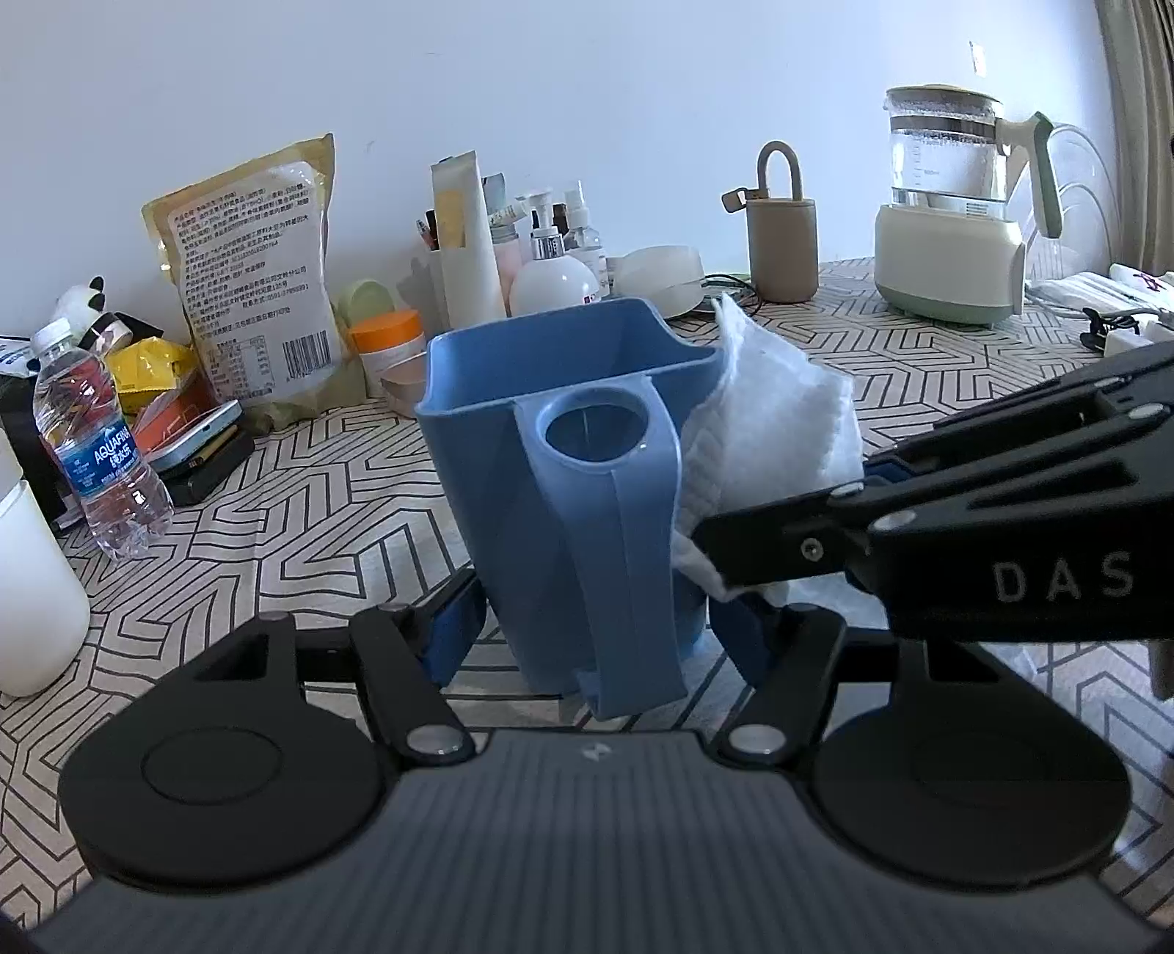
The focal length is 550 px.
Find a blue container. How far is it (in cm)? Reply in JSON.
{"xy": [552, 419], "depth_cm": 9.5}
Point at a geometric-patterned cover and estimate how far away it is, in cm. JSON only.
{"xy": [336, 521], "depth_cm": 24.3}
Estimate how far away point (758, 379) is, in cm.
11.1
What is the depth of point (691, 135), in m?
0.510
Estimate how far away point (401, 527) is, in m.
0.233
